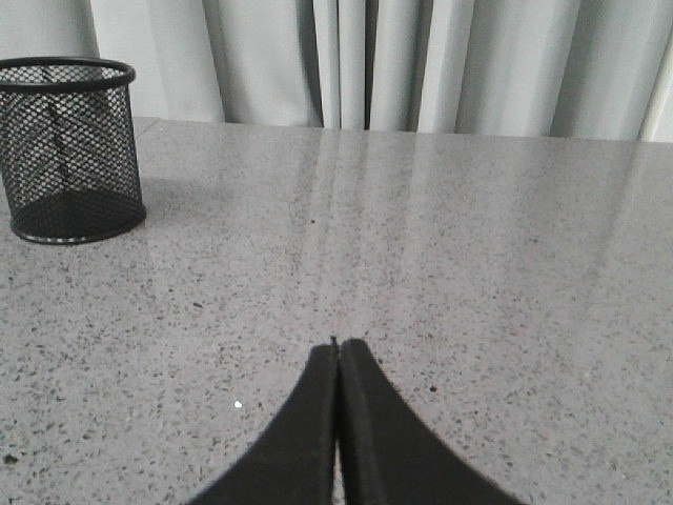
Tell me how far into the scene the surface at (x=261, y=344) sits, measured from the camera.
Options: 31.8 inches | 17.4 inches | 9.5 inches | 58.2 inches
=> 9.5 inches
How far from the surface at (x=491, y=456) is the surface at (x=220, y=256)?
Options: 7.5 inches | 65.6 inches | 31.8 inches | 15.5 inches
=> 7.5 inches
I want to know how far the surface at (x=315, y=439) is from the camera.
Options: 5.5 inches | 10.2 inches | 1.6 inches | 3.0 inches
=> 3.0 inches
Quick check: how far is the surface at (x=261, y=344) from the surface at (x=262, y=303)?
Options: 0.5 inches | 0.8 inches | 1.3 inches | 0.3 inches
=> 1.3 inches
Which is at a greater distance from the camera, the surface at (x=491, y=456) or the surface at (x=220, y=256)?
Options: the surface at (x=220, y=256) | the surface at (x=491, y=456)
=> the surface at (x=220, y=256)
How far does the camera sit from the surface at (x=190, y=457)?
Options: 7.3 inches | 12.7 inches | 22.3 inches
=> 7.3 inches
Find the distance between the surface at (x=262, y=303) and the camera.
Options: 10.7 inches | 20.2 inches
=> 10.7 inches
